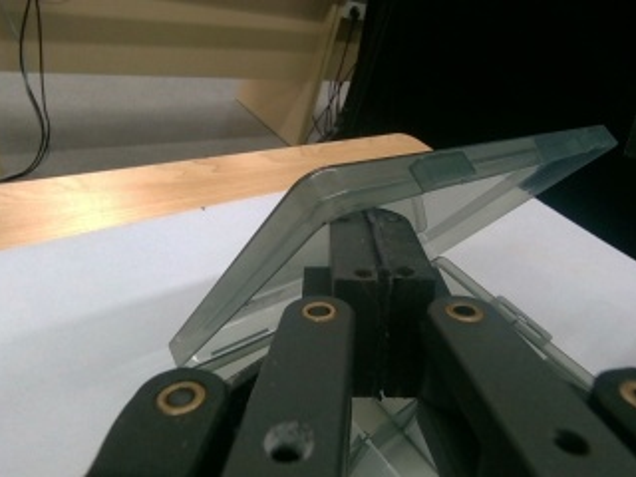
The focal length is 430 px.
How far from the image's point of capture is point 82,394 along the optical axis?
206 mm

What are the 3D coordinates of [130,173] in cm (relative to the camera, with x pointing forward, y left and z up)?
(39.0, 17.0, 5.9)

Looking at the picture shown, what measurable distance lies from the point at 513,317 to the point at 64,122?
186.8 centimetres

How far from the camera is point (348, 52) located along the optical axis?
1.74 m

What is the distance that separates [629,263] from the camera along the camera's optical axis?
1.505 ft

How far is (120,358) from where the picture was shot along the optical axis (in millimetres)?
225

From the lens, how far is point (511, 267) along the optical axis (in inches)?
15.65

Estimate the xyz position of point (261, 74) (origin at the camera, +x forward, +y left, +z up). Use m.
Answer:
(1.652, 0.217, 0.629)

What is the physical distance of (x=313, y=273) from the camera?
0.302 feet

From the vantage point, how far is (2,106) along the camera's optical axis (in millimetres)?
1653

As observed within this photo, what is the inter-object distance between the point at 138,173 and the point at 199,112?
5.847ft

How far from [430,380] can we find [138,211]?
32.8cm

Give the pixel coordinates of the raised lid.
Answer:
[454, 173]

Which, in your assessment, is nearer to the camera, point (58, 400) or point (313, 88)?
point (58, 400)

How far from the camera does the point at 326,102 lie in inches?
75.67

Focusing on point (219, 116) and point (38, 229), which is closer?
point (38, 229)

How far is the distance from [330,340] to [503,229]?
43.1cm

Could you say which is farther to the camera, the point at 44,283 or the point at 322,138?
the point at 322,138
